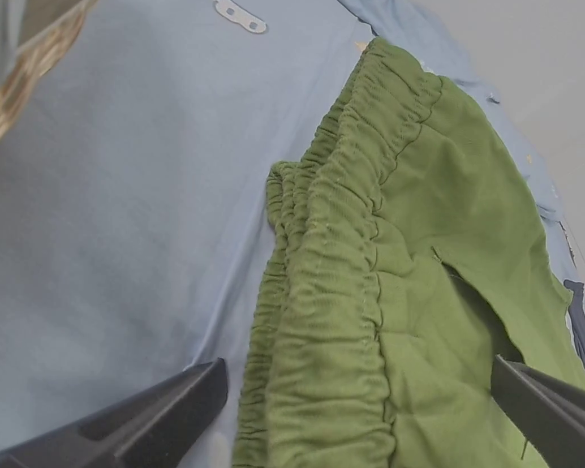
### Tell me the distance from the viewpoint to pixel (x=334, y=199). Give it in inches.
About 3.4 inches

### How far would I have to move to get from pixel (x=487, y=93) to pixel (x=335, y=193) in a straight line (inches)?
About 25.5 inches

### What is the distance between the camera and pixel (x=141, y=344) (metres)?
About 0.075 metres

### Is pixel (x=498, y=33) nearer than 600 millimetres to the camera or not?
No

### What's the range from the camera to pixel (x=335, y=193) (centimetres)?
About 8.7 centimetres

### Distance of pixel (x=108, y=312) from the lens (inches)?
About 2.9 inches

